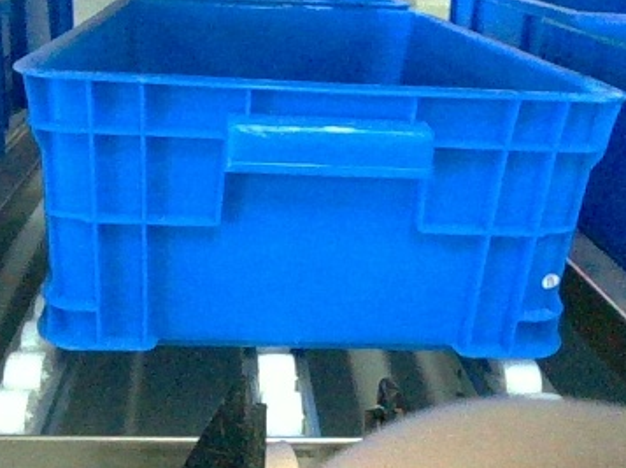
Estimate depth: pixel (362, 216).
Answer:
~391 millimeters
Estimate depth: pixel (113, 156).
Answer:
~354 millimeters
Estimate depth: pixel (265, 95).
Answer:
~343 millimeters
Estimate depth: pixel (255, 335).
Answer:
~422 millimeters
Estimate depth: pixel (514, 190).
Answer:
~391 millimeters
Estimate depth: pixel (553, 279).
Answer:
~423 millimeters
